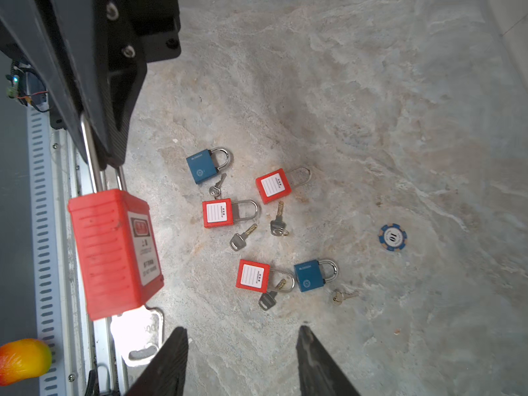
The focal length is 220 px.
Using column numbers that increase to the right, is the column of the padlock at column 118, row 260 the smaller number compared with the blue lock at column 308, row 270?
Yes.

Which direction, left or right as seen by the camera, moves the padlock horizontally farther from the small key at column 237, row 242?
Left.

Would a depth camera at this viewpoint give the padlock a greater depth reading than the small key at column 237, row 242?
No.

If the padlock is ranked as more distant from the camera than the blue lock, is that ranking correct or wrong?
Wrong.

